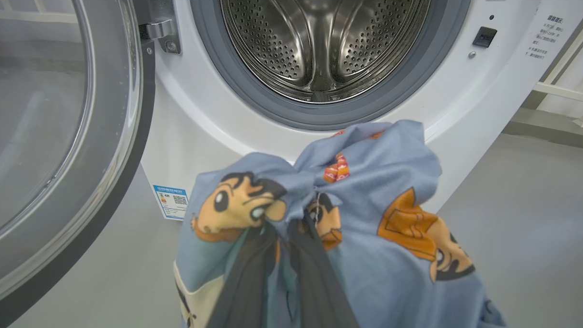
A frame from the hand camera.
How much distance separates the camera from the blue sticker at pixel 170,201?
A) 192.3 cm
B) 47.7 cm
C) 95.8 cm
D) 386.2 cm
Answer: B
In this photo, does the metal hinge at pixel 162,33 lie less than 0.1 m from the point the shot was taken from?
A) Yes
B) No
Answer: B
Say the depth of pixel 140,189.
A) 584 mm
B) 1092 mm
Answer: A
